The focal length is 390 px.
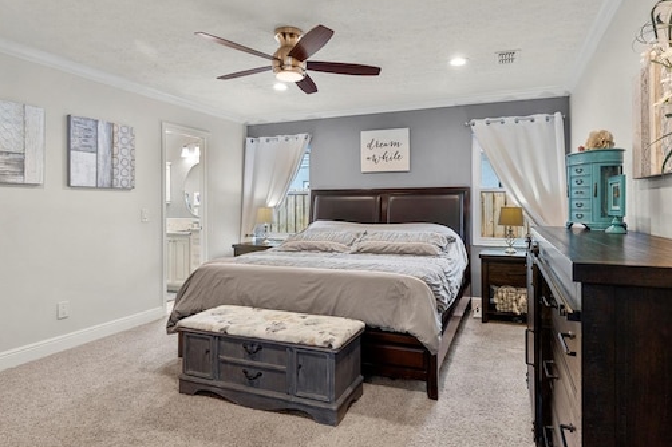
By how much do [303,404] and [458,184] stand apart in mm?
3113

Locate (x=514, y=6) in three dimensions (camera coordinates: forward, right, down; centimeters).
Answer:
(231, 111, -135)

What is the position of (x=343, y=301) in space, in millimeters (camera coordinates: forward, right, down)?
(2665, 59, 525)

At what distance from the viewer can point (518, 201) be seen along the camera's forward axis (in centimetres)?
414

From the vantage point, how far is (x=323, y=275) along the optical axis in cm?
277

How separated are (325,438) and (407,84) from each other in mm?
3203

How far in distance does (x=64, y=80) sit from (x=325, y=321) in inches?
122

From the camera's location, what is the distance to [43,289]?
11.1ft

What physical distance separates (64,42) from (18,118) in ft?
2.29

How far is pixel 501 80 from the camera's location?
3741mm

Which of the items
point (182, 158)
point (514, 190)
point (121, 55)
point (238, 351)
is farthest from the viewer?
point (182, 158)

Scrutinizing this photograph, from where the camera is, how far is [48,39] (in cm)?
301

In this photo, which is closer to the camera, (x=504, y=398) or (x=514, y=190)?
(x=504, y=398)

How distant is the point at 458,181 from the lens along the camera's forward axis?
4478 millimetres

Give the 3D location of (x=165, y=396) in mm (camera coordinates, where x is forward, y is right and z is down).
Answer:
(2599, -1065, 1091)

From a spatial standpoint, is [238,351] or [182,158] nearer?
[238,351]

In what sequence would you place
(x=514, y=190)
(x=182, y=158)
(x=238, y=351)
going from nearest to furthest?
(x=238, y=351) → (x=514, y=190) → (x=182, y=158)

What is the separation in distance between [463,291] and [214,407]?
2802 mm

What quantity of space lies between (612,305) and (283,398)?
1.99 meters

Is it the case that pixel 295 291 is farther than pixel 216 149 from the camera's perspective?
No

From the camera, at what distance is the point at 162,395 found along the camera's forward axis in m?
2.62

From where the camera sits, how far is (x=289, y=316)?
2615 millimetres

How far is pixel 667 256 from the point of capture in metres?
0.90
